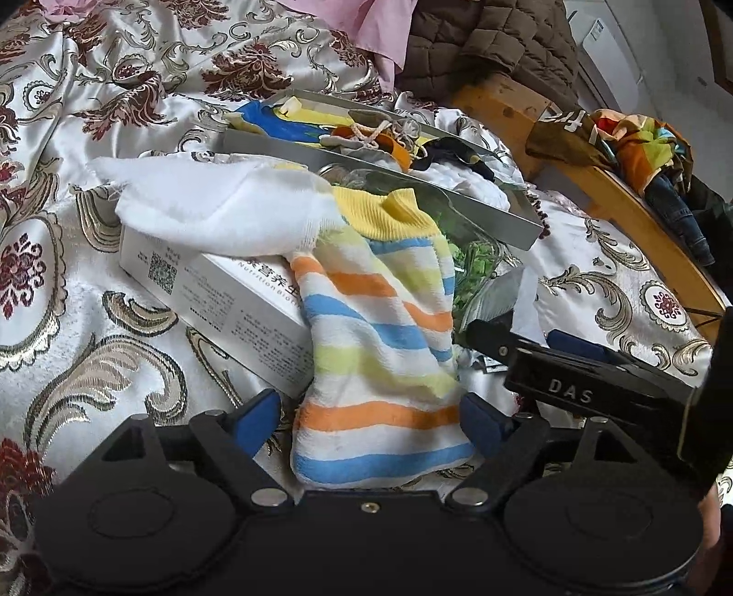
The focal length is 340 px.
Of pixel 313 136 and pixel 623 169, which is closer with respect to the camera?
pixel 313 136

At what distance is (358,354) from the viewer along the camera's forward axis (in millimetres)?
144

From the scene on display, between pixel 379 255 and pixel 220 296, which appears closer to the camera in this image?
pixel 220 296

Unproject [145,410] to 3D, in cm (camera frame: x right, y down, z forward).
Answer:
(-8.3, 3.4, 10.3)

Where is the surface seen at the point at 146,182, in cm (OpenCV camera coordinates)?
(-10.4, -6.2, 12.6)

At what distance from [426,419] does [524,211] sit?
0.32 meters

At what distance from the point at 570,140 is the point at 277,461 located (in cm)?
67.3

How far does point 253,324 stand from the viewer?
142 millimetres

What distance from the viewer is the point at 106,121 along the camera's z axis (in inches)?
7.72

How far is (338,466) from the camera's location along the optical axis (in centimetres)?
13.1

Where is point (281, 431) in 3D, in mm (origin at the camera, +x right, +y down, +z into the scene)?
(-39, 49, 139)

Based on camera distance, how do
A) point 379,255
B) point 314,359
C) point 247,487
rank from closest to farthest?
point 247,487, point 314,359, point 379,255

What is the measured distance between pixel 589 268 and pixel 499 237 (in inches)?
5.58

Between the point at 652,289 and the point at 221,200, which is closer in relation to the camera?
the point at 221,200

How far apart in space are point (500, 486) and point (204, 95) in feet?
1.91

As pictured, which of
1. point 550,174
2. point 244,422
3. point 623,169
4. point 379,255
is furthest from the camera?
point 550,174

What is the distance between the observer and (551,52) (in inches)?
26.12

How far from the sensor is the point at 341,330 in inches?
5.42

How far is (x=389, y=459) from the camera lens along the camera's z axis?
150 millimetres

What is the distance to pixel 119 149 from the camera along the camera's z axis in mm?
199

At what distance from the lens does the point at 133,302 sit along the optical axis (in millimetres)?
131

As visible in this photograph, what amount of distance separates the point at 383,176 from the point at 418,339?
192mm

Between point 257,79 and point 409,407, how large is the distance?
0.56m
